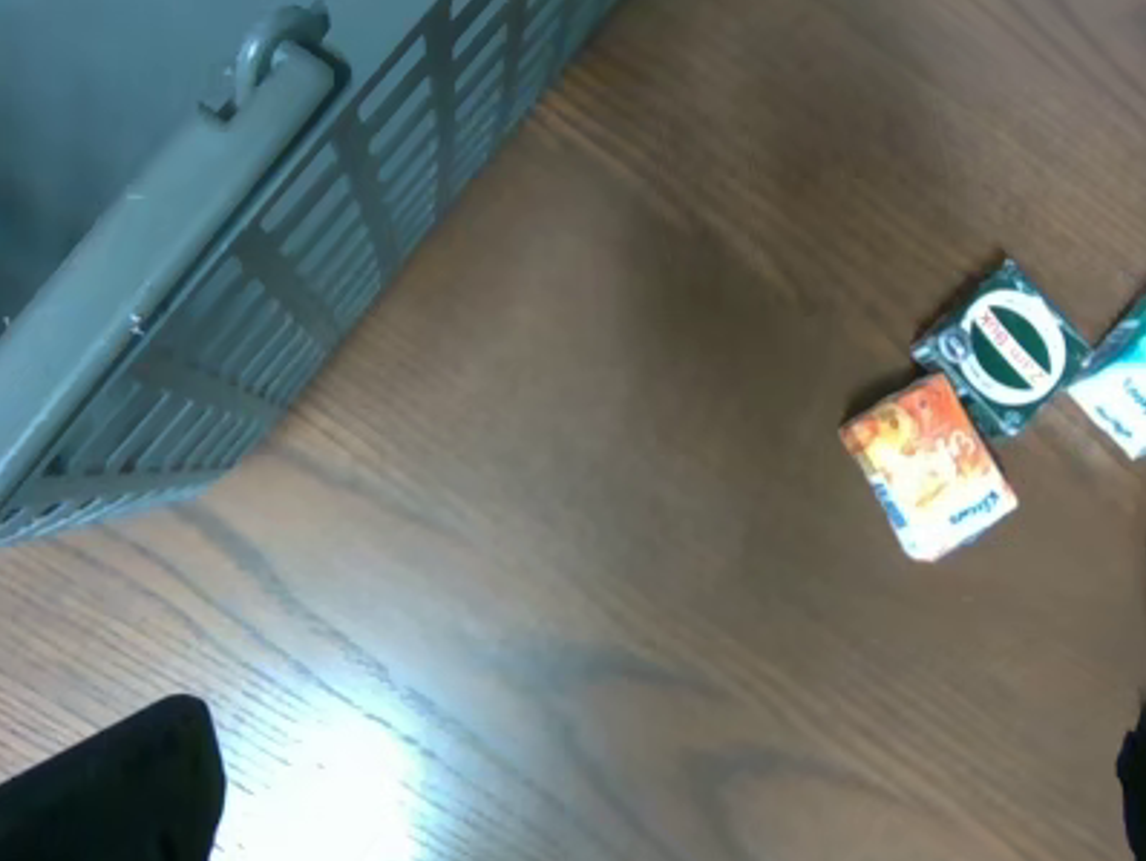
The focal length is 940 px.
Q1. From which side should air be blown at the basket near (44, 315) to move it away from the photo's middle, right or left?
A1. right

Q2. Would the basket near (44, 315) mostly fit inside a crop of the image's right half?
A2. no

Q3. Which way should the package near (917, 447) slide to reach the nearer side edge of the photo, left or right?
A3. right

